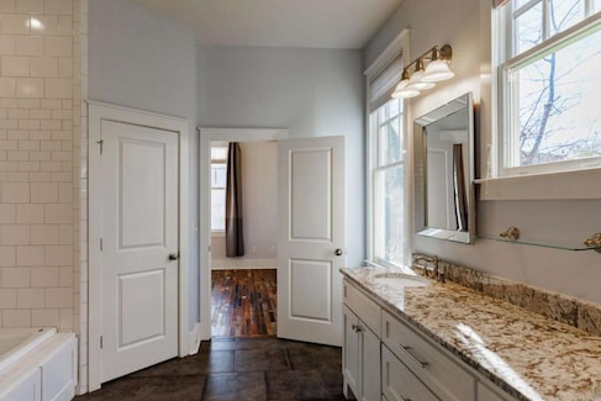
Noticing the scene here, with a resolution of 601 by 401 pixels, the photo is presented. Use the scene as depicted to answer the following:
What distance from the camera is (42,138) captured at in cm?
234

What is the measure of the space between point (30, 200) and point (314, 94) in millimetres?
2594

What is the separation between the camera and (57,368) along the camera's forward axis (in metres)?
2.06

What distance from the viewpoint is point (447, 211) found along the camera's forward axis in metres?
2.13

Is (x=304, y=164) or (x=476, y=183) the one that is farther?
(x=304, y=164)

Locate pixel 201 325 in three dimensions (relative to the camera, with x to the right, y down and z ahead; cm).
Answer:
(-96, 121, 331)

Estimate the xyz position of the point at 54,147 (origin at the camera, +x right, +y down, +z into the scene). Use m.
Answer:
(-1.73, -0.37, 2.35)

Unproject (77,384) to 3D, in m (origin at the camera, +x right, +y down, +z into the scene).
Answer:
(-1.56, 1.28, 2.29)

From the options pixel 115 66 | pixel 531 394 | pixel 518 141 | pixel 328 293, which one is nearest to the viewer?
pixel 531 394

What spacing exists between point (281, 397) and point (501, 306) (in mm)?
1528

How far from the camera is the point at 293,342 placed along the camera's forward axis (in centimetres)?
336

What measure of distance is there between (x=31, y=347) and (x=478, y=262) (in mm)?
2636

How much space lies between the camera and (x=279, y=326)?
3422mm

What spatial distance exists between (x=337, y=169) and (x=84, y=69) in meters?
2.18

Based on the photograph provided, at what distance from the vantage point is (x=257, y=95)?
3489mm

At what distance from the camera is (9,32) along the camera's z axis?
2.32 metres

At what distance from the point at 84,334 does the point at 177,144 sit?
1629 millimetres

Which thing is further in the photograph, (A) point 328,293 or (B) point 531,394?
(A) point 328,293

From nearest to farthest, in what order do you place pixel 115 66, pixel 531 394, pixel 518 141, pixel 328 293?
pixel 531 394 < pixel 518 141 < pixel 115 66 < pixel 328 293

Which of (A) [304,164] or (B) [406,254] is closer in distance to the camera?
(B) [406,254]

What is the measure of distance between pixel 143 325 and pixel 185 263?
0.59 metres

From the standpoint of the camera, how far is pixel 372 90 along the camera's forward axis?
11.2 ft

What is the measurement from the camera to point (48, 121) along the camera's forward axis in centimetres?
235
